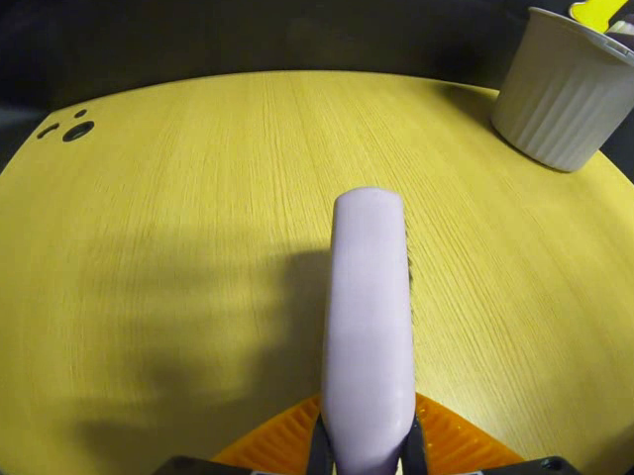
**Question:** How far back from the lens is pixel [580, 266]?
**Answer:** 24.4 centimetres

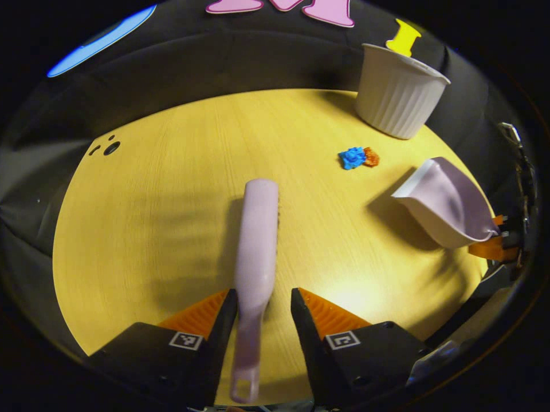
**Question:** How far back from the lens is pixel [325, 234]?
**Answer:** 19.9 centimetres

